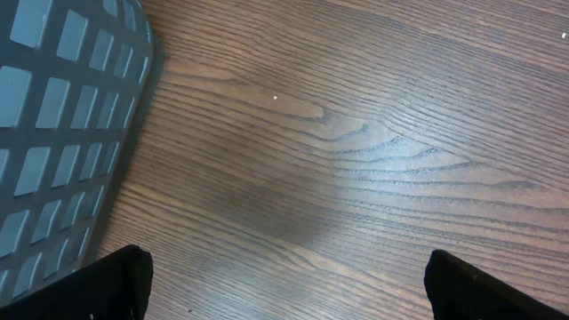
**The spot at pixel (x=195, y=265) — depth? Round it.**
0.27 meters

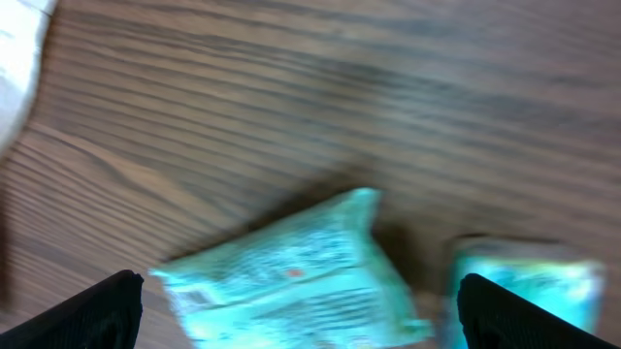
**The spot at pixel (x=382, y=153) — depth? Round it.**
0.16 meters

